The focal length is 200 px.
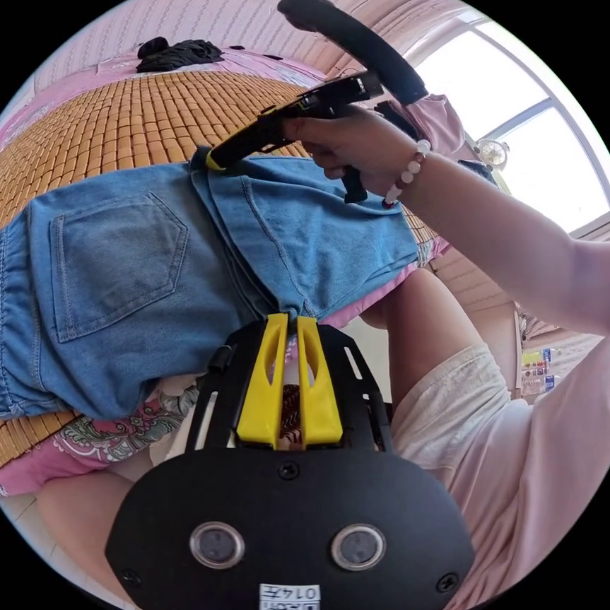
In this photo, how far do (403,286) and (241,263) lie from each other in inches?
14.55

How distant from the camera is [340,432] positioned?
0.060 meters

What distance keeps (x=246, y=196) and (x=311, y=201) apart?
95mm

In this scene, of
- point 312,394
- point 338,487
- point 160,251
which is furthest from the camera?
point 160,251

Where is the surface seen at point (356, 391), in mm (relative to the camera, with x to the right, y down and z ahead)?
(21, 35, 74)

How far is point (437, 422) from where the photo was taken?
0.639 ft

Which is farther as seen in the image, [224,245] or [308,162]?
[308,162]

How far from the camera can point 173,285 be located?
15.4 cm

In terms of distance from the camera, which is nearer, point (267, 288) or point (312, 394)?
point (312, 394)

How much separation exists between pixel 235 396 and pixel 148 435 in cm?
17.0

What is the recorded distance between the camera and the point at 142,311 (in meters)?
0.133

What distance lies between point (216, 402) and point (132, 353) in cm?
12.1

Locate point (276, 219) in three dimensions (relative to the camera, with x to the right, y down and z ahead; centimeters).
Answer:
(-3.4, -10.3, 22.7)

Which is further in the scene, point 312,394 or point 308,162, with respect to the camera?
point 308,162

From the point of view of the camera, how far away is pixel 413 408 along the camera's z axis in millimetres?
231

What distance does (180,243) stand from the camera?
167 mm

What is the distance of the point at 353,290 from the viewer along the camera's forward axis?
0.814 ft

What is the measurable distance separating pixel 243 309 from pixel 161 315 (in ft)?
0.250

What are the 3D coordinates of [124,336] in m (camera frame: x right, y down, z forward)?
(-0.147, 0.024, 0.119)

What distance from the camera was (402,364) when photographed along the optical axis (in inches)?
12.90

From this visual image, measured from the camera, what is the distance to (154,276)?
5.74 inches

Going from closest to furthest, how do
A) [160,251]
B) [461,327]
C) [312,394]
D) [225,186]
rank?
[312,394] < [160,251] < [225,186] < [461,327]

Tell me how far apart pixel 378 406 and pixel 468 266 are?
79.94 inches
